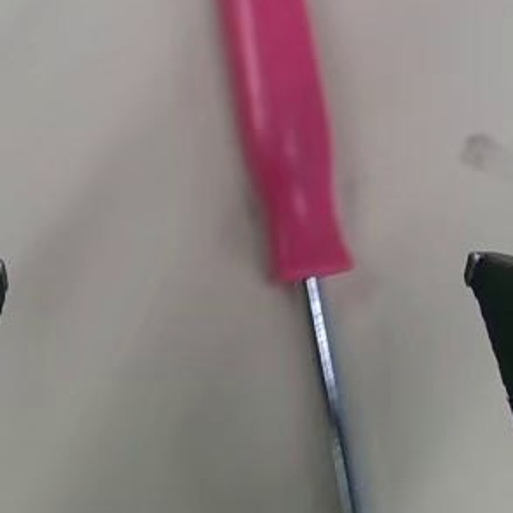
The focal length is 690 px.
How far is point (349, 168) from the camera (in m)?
0.161
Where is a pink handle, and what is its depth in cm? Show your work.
Position in the image: (274, 68)
Opposite edges: (236, 101), (322, 87)
Size in pixels = √((322 - 236)² + (101 - 87)²) = 87 px
True size ≈ 1.9 cm
Depth = focal length · true size / size in pixels = 690 · 1.9 / 87 = 15.1 cm
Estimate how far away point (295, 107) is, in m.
0.148
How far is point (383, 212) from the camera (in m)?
0.158
